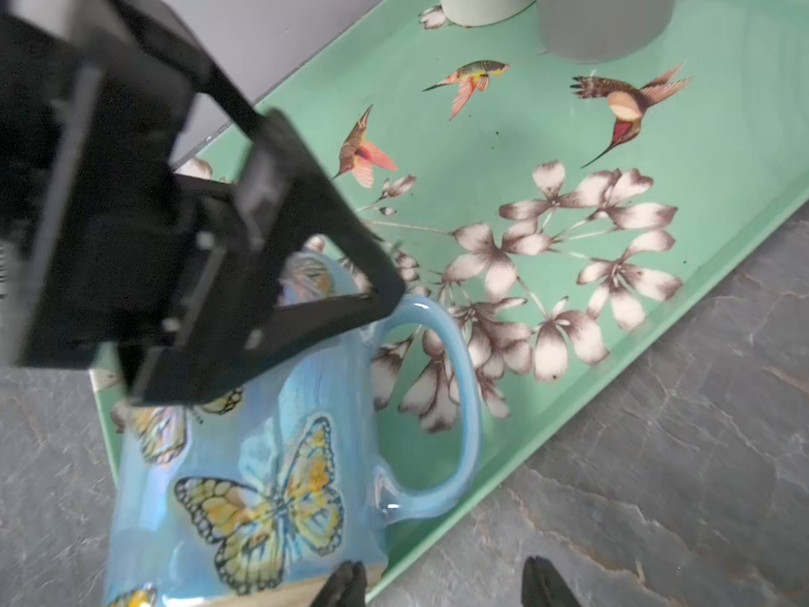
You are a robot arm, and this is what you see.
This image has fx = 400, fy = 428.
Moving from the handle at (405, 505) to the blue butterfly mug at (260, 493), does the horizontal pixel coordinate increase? No.
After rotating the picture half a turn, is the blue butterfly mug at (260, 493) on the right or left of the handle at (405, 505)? Right.
